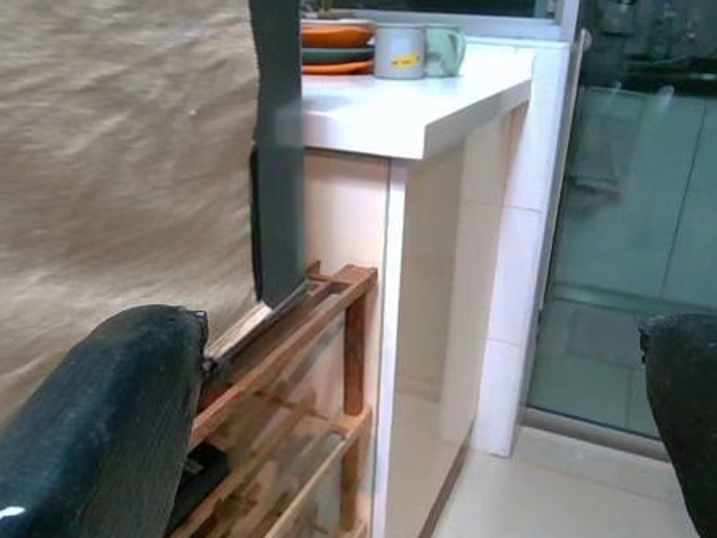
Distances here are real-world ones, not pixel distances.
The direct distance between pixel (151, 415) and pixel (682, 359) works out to 6.9 cm.
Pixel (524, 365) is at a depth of 113.7 cm.
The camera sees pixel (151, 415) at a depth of 7.6 cm.
